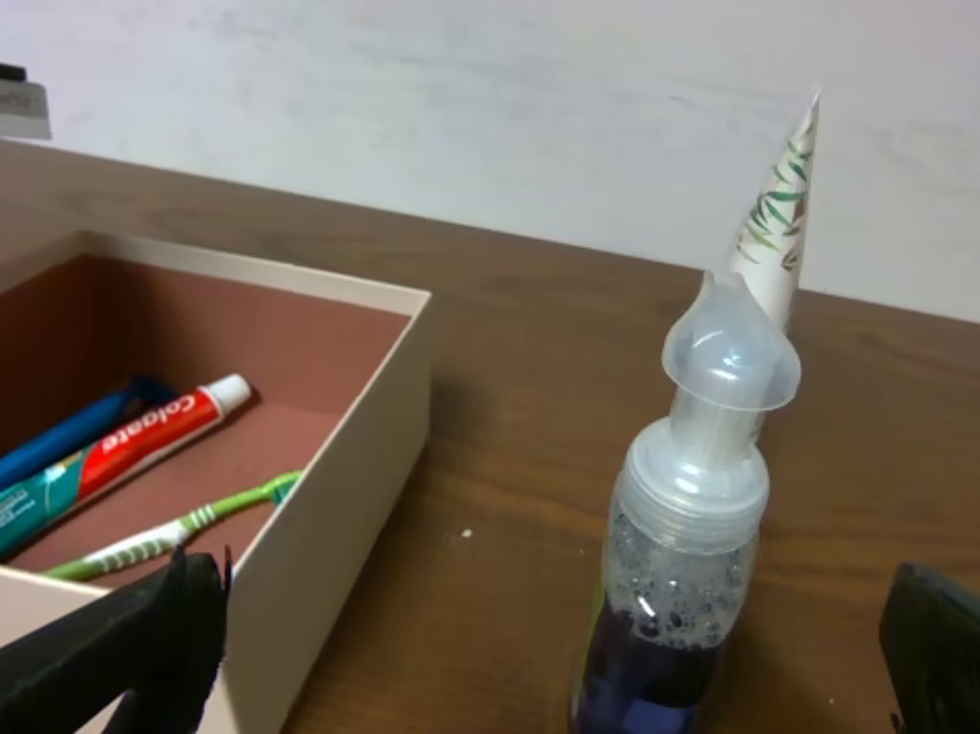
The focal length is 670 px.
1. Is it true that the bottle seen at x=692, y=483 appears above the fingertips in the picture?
yes
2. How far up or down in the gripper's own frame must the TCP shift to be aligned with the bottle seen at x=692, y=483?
1.0 inches down
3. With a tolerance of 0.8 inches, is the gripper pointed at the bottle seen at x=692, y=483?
no
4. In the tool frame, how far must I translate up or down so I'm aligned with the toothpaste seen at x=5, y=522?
4.0 inches down
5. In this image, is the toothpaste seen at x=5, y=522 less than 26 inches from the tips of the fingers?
yes
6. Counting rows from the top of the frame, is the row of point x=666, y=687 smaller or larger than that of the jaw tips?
larger
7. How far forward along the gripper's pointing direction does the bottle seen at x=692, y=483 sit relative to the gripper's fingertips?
2.8 inches
